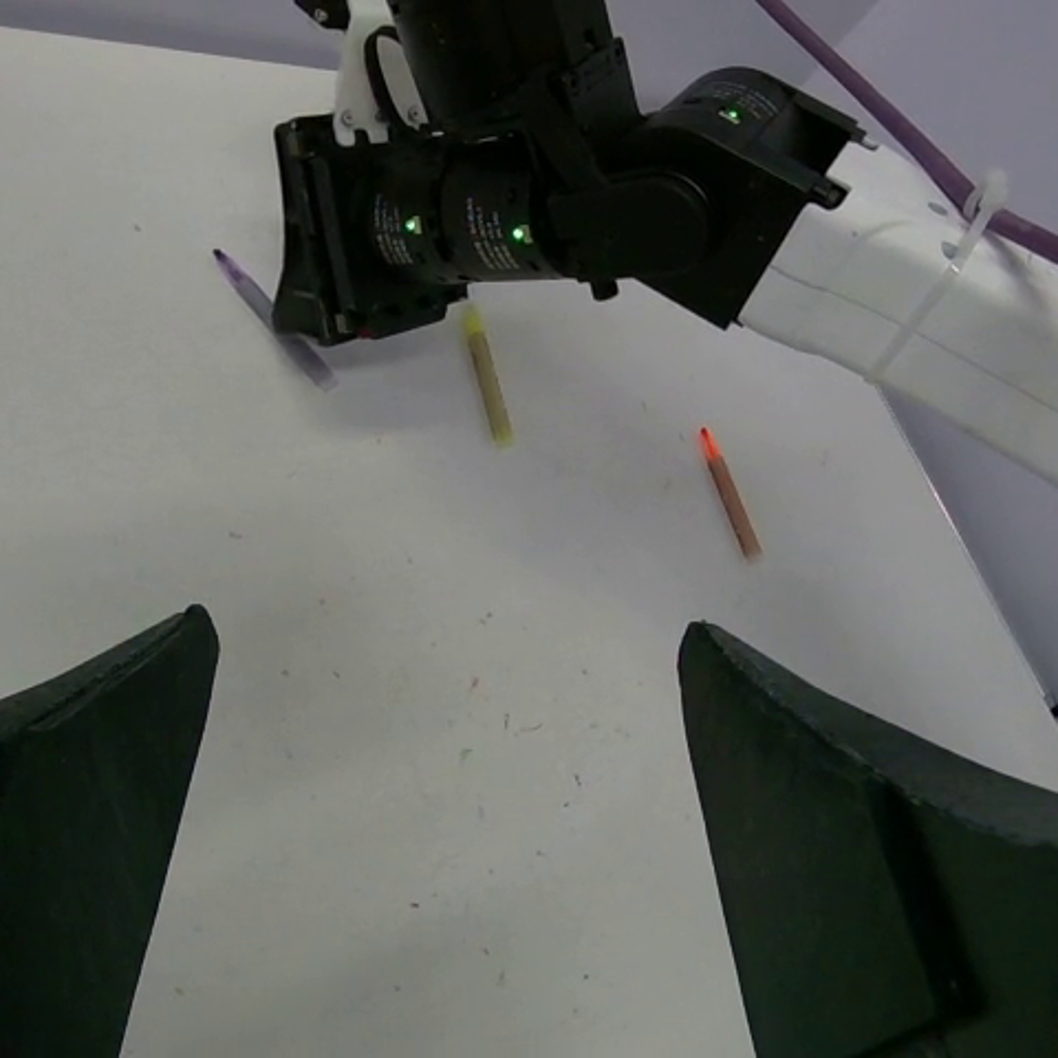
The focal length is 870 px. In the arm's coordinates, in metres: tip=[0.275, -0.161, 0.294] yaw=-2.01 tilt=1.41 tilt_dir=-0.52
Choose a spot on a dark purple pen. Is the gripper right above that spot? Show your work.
Dark purple pen: at (243, 281)
Going straight down, the gripper lands at: (169, 859)
Error right in the picture ~ -0.020 m, after correcting for the viewing angle (in raw pixels, the point is right of the landing spot)
Error up in the picture ~ 0.315 m
Picture right, in the arm's axes = (cos(yaw), sin(yaw)) = (cos(-2.01), sin(-2.01)) = (-0.425, -0.905)
Picture up, in the arm's axes = (-sin(yaw), cos(yaw)) = (0.905, -0.425)
Move = error right * picture right + error up * picture up = -0.020 * (-0.425, -0.905) + 0.315 * (0.905, -0.425) = (0.294, -0.116) m
New position = tip + move = (0.275, -0.161) + (0.294, -0.116) = (0.569, -0.277) m
Distance to move = sqrt(0.294**2 + (-0.116)**2) = 0.316 m
Lined up (within 0.02 m)? 0.316 >= 0.02, so no
